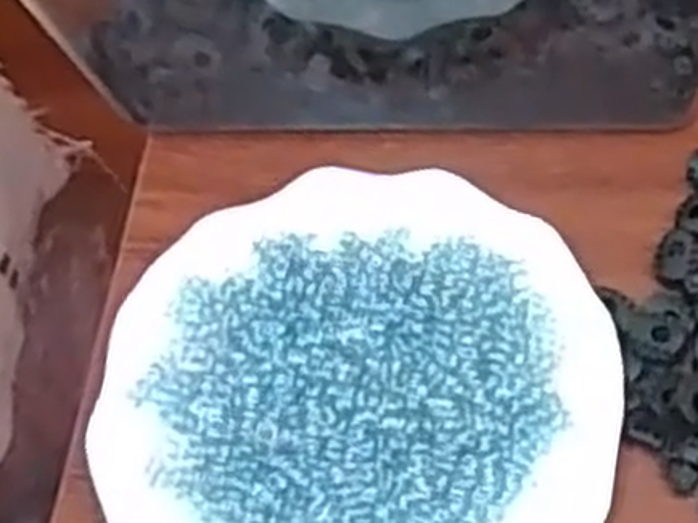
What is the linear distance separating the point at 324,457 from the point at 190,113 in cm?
17.0

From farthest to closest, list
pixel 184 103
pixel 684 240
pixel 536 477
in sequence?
pixel 184 103 → pixel 684 240 → pixel 536 477

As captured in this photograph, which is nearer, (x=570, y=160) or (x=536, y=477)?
(x=536, y=477)

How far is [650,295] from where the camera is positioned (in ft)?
1.483

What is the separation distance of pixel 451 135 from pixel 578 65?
0.083 m

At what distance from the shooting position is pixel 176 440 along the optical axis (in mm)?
443

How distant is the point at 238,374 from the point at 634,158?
0.605 ft

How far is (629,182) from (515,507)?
0.149m

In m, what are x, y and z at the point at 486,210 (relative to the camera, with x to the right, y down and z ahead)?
(0.053, -0.020, 0.468)

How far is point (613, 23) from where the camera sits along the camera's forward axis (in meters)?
0.451

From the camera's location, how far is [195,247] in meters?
0.475

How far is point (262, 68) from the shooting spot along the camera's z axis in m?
0.486

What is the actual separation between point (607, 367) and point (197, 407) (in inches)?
5.83

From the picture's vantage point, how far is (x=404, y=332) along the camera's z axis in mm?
442

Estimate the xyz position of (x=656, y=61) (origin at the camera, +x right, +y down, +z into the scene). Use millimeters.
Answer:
(119, -77, 457)

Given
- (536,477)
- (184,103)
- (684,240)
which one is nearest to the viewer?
(536,477)

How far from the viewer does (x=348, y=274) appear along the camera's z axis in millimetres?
454

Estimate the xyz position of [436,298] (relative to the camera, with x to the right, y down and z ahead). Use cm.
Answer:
(3.2, 1.4, 44.8)

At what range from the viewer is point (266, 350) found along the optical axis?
450 millimetres

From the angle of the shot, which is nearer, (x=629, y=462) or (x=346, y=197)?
(x=629, y=462)

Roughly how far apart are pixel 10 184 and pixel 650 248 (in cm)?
36.1

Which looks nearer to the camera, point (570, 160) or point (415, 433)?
point (415, 433)

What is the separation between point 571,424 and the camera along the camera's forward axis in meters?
0.421
